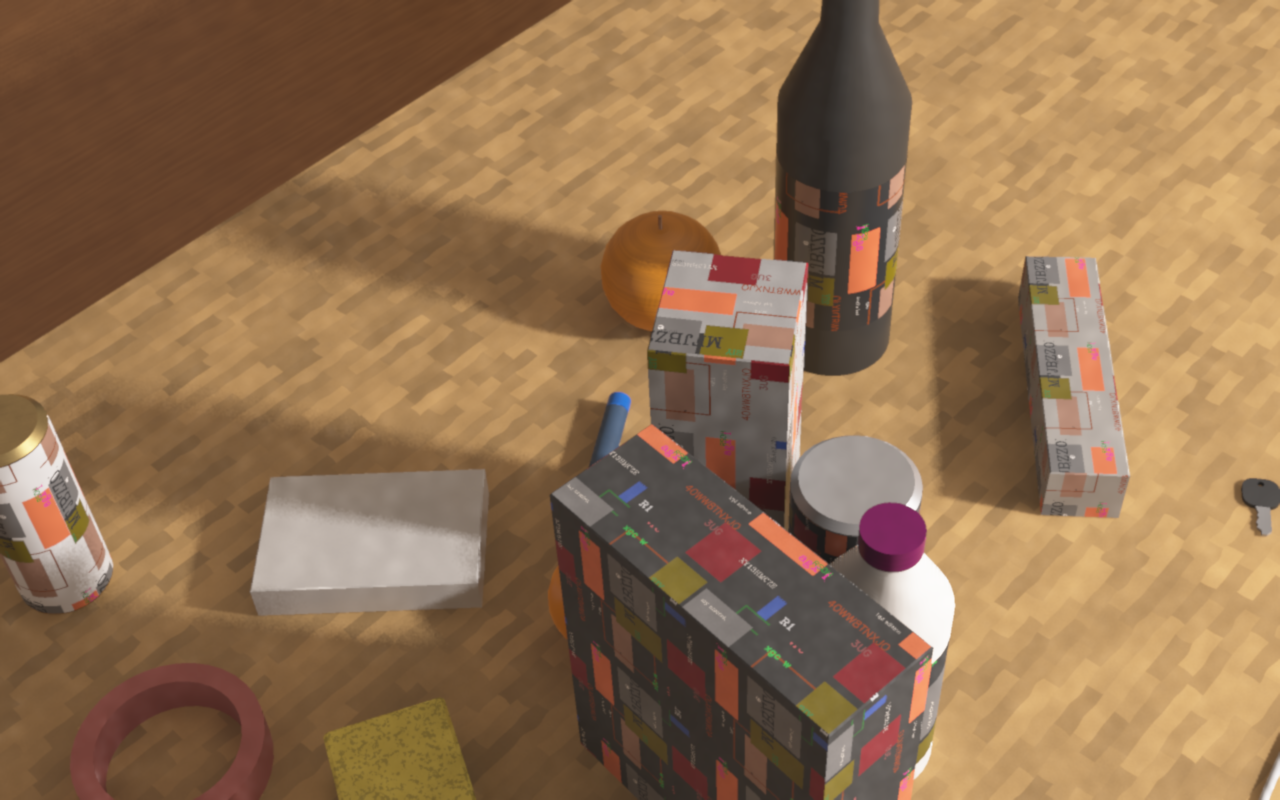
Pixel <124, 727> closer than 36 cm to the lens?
No
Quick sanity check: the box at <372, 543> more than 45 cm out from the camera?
Yes
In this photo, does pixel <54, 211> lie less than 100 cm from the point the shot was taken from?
No
